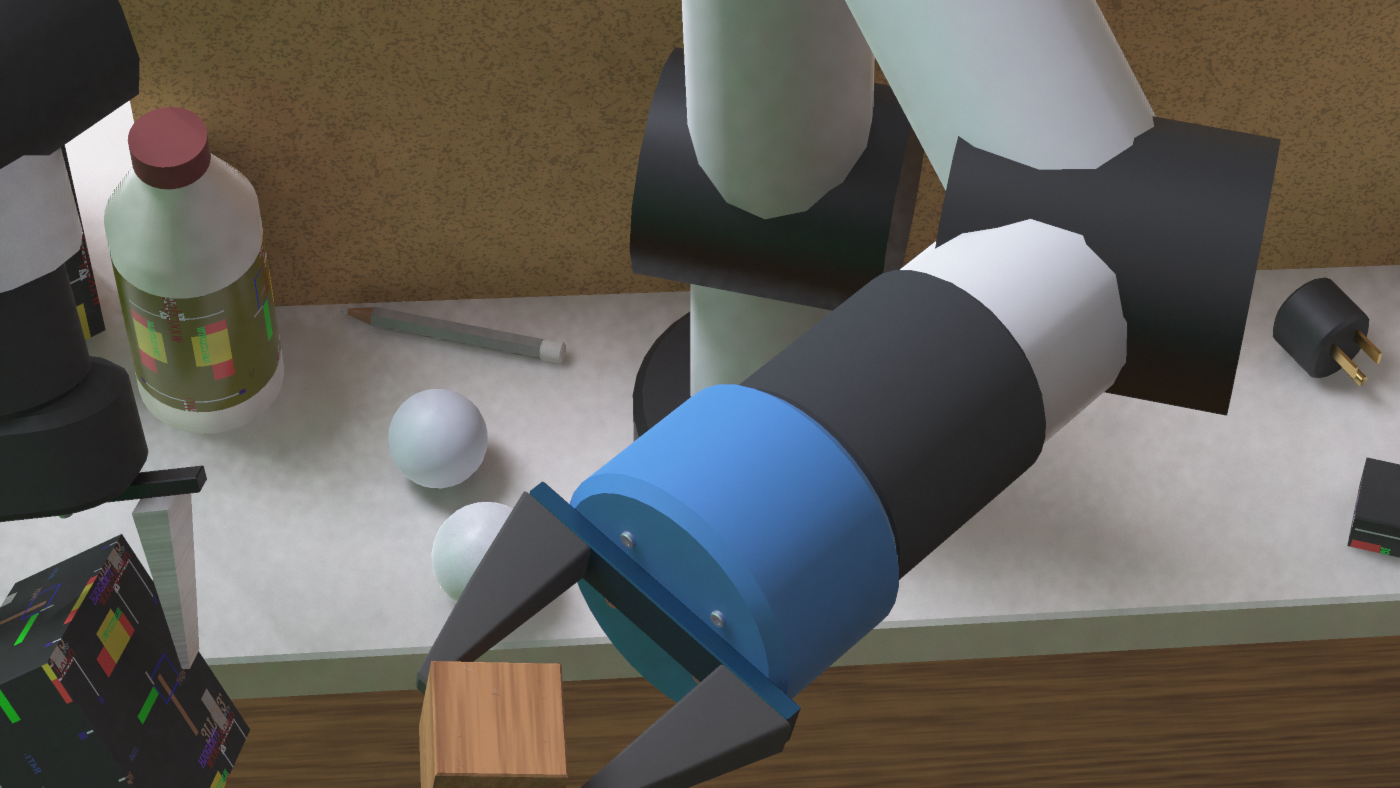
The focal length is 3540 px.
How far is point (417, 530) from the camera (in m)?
1.41
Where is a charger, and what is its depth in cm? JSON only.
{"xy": [1324, 330], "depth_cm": 143.4}
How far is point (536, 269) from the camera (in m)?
1.47
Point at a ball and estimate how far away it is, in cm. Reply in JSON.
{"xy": [438, 438], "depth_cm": 139.7}
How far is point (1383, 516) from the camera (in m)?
1.39
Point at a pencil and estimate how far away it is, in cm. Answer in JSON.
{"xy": [460, 333], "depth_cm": 146.3}
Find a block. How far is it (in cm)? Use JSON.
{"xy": [493, 726], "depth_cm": 92.4}
